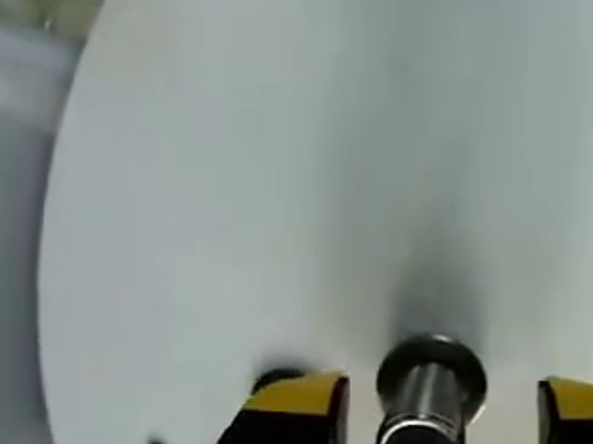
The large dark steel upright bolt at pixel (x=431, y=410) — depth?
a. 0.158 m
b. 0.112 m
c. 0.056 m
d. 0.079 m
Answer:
d
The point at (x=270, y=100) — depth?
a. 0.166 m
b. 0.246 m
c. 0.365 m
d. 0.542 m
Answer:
a
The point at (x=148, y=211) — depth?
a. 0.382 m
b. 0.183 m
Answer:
b
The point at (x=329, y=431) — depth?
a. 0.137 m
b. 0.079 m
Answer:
b
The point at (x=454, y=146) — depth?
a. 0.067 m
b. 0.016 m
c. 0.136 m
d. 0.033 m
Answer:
c
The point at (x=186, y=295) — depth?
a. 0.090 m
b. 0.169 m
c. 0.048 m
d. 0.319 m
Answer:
b
